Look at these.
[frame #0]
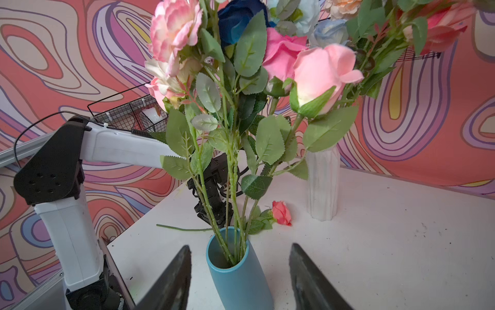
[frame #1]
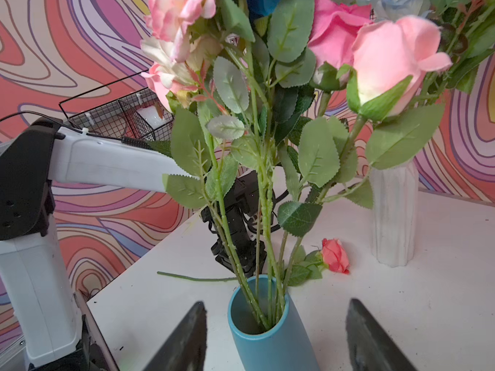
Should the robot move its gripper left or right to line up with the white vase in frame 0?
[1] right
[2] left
[1] right
